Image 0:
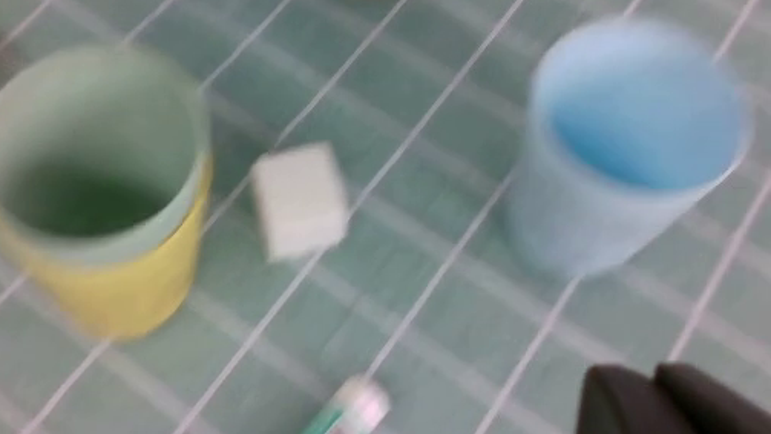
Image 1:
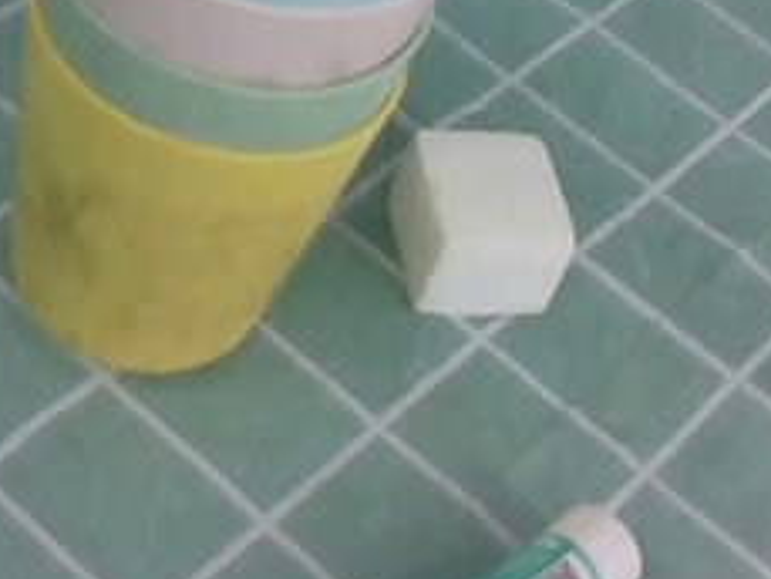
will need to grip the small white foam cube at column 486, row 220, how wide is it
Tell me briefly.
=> 4.5 centimetres wide.
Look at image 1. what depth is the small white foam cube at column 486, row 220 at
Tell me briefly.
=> 49.8 centimetres from the camera.
